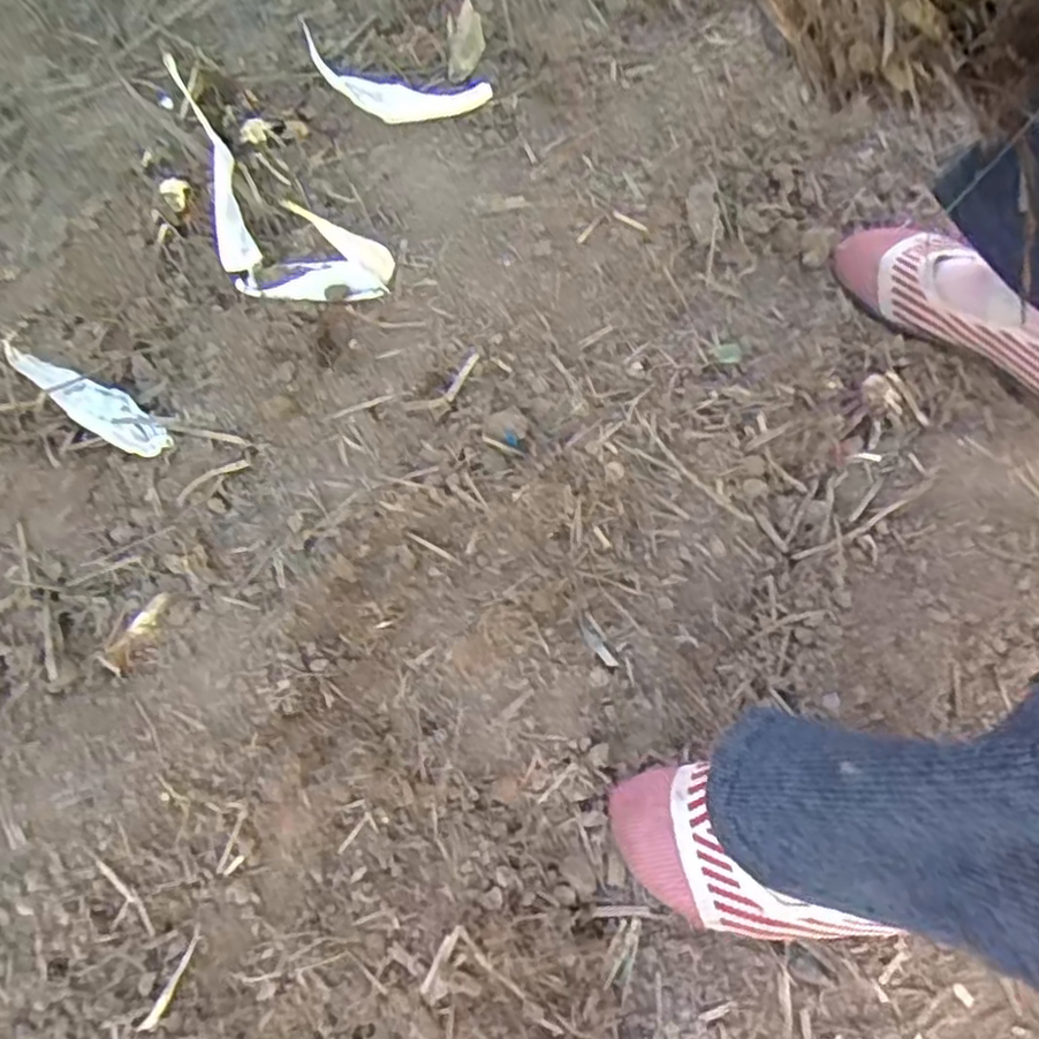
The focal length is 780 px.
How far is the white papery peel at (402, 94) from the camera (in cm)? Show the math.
Edge pixels: (304, 37), (493, 99)
Physical span: about 17.9 cm
Span in pixels = sqrt((493 - 304)^2 + (99 - 37)^2) = 199 px
Distance from the camera = focal length * physical span / span in pixels = 780 * 17.9 / 199 = 70.2 cm
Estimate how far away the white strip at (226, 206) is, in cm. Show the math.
Edge pixels: (171, 55), (236, 275)
Physical span: about 19.8 cm
Span in pixels = sqrt((236 - 171)^2 + (275 - 55)^2) = 229 px
Distance from the camera = focal length * physical span / span in pixels = 780 * 19.8 / 229 = 67.4 cm
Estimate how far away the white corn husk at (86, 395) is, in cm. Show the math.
Edge pixels: (3, 348), (171, 449)
Physical span: about 15.4 cm
Span in pixels = sqrt((171 - 3)^2 + (449 - 348)^2) = 196 px
Distance from the camera = focal length * physical span / span in pixels = 780 * 15.4 / 196 = 61.3 cm
